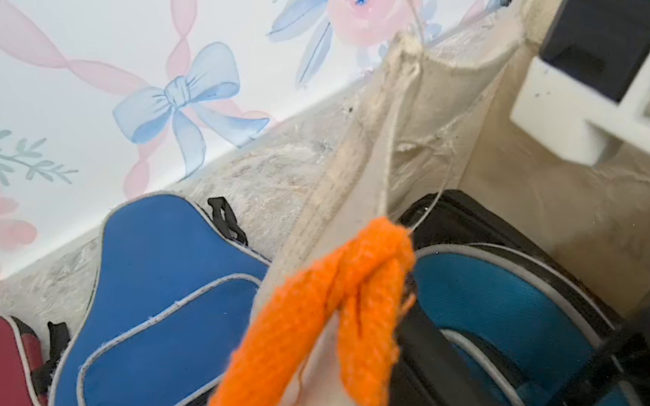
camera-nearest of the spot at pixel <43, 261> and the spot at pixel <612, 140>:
the spot at pixel <612, 140>
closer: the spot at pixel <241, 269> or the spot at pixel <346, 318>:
the spot at pixel <346, 318>
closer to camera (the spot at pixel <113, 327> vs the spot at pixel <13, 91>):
the spot at pixel <113, 327>
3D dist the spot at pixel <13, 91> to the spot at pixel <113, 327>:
23 centimeters
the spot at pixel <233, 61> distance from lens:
59 centimeters
